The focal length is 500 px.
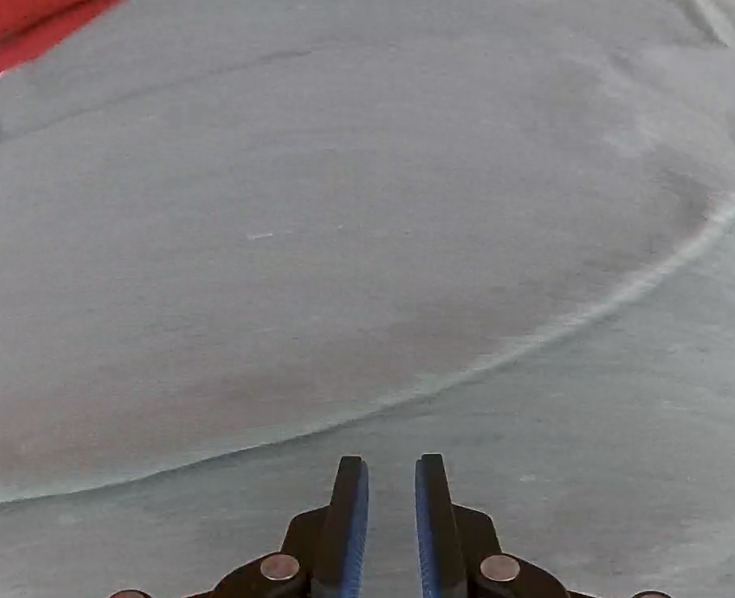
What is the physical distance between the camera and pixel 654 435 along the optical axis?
0.506ft

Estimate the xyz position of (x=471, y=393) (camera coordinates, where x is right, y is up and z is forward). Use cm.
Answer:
(3.3, -3.0, 15.6)

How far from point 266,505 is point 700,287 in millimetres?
176

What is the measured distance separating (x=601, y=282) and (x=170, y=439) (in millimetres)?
157

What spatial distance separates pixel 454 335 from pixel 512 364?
22mm

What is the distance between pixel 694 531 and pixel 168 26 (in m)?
0.299

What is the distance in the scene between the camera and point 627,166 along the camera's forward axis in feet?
0.552

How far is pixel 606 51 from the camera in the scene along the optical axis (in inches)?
6.89

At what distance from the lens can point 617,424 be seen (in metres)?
0.155

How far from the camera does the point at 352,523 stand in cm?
8.9

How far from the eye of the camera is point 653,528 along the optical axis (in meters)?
0.149

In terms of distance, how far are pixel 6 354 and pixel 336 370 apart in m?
0.132

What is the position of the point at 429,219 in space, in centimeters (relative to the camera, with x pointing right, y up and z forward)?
(2.1, 2.7, 16.5)

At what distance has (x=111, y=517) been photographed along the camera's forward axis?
14.7 centimetres

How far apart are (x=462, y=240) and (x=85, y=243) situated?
5.37 inches

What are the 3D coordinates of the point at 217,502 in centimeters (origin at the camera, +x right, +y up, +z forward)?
(-5.0, -6.6, 14.9)

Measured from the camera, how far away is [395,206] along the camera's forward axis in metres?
0.166

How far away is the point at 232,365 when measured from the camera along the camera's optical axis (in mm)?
156
